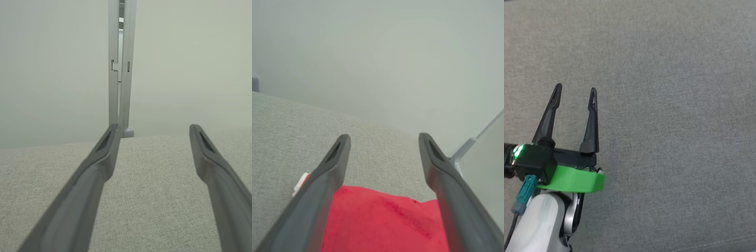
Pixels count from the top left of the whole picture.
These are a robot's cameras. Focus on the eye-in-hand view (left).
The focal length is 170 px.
**Question:** Which sits closer to the camera, pixel (200, 216) or pixel (130, 46), in this frame?
**Answer:** Pixel (200, 216), I think.

**Question:** Which sits closer to the camera, pixel (101, 217) or the pale wall @ (31, 70), in this frame?
**Answer:** Pixel (101, 217), I think.

**Question:** Which sits closer to the camera, pixel (163, 60) or pixel (10, 37), in this frame?
**Answer:** Pixel (10, 37), I think.

**Question:** Pixel (109, 49) — depth?
**Answer:** Pixel (109, 49) sits about 57.5 centimeters away.

**Question:** Could you estimate how far pixel (9, 118) is from the camera?
**Answer:** It's about 61.6 centimeters away.

**Question:** How far apart are the pale wall @ (31, 70) and pixel (130, 46) in real space, point to point?
**Answer:** Roughly 32.2 centimeters in a straight line.

